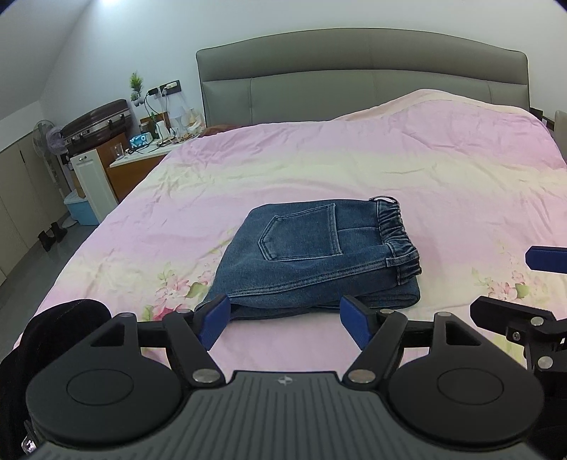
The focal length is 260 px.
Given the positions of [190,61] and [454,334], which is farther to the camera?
[190,61]

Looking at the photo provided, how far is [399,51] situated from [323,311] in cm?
127.4

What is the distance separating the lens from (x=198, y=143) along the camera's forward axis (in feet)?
3.074

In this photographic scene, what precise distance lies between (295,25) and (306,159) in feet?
3.091

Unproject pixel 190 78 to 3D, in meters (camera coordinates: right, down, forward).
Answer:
(-0.587, -1.001, 1.342)

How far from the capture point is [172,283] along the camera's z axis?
0.447 metres

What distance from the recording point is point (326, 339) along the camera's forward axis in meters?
0.329

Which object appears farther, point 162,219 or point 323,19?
point 323,19

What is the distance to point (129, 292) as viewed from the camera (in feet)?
1.434

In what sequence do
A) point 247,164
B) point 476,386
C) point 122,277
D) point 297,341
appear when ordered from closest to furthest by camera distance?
point 476,386 → point 297,341 → point 122,277 → point 247,164

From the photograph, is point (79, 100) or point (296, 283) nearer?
point (296, 283)

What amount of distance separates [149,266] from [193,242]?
0.357 feet

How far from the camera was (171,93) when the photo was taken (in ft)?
4.645

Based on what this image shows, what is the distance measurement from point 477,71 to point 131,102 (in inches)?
86.71

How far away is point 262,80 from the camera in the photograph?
116.7 centimetres

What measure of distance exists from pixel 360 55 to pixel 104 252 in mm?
1321

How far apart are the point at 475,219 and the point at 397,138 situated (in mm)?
478

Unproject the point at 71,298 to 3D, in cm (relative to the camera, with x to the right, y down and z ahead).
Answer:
(-47.5, 13.7, 43.0)

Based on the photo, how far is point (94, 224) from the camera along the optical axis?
6.121ft

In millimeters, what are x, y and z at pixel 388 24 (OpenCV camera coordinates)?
(550, -1118, 948)

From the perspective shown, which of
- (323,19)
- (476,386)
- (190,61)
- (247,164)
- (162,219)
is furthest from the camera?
(190,61)

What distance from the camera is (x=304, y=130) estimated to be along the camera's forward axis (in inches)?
37.15

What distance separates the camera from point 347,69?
105.5 centimetres
